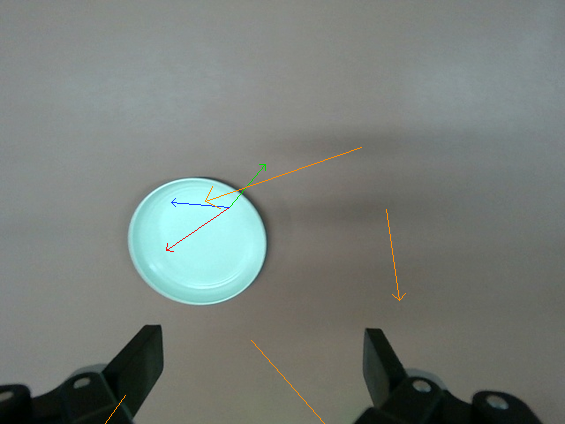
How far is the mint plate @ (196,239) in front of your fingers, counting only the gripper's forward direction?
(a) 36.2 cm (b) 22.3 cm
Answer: (a)
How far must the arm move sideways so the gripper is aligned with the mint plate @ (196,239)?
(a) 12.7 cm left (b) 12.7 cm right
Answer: (a)
